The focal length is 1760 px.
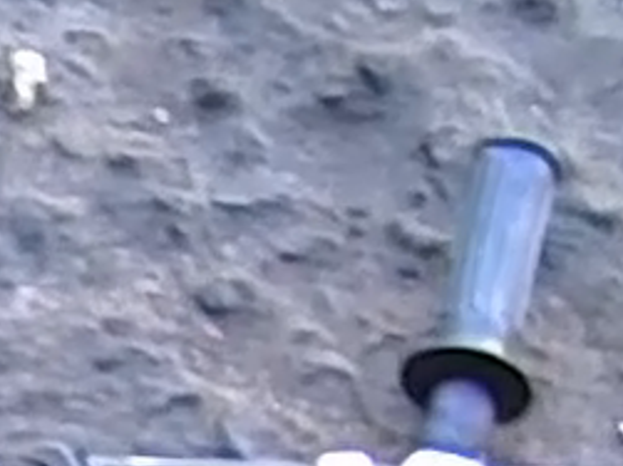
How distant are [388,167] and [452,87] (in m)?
0.052

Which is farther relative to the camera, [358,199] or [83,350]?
[358,199]

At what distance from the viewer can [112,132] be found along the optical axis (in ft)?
2.598

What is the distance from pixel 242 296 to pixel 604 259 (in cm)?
15.4

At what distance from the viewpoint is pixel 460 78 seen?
817 mm

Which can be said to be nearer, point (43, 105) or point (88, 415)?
point (88, 415)

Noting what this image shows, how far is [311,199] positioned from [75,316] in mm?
123

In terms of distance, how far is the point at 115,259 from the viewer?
29.22 inches

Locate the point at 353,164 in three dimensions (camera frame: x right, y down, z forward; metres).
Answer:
(0.019, -0.030, 0.792)

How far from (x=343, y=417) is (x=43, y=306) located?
0.131m

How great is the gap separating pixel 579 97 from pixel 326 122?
11.6cm

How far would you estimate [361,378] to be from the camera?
2.334ft

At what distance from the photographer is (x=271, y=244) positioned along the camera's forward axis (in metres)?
0.755

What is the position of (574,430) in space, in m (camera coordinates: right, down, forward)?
(0.103, 0.078, 0.706)

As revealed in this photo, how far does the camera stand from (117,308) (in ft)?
2.366

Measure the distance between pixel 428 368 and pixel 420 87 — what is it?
0.185m

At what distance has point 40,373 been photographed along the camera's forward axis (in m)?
0.691

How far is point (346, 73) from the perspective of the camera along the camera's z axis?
81.6cm

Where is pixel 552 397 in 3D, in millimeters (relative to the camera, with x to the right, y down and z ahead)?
(95, 66, 714)

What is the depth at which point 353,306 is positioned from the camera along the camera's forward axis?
0.736 metres
